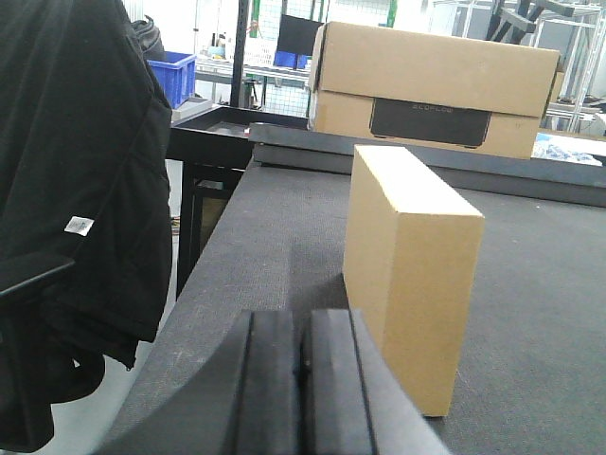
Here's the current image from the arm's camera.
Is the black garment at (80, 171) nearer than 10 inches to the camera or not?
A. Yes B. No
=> B
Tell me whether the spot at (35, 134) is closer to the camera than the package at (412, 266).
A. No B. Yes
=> A
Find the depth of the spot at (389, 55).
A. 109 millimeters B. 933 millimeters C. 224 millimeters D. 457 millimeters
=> B
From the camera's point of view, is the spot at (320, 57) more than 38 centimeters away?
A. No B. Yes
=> B
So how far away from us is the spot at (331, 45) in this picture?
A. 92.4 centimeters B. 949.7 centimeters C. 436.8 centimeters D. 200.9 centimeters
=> A
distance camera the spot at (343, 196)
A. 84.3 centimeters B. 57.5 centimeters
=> A
